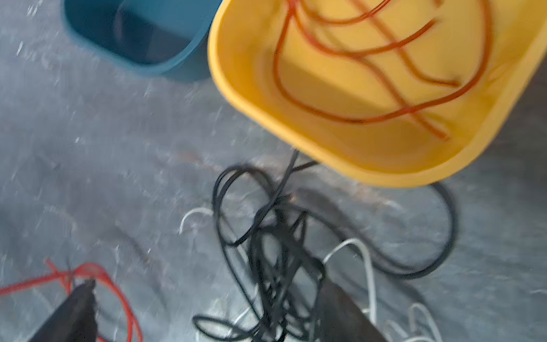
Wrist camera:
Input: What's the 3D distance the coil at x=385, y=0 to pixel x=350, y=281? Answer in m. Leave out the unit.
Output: 0.18
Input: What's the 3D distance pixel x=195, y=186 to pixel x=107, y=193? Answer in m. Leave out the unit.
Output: 0.09
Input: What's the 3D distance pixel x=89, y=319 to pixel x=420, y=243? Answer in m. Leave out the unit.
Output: 0.21
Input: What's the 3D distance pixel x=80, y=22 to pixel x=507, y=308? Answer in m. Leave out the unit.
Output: 0.36
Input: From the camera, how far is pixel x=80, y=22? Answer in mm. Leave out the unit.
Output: 276
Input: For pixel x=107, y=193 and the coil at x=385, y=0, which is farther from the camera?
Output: pixel x=107, y=193
